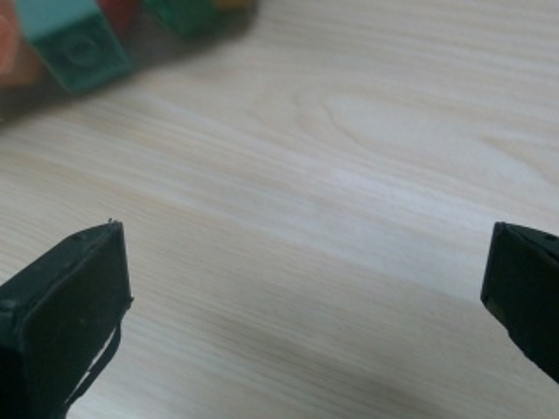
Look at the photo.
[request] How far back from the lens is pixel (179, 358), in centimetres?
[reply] 13.0 cm
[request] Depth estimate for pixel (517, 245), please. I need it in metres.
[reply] 0.079 m
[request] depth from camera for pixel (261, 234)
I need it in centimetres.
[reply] 14.7 cm
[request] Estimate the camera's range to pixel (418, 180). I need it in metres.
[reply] 0.153 m
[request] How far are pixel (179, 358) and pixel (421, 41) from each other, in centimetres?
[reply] 17.7 cm
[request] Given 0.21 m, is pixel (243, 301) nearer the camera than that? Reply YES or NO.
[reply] YES
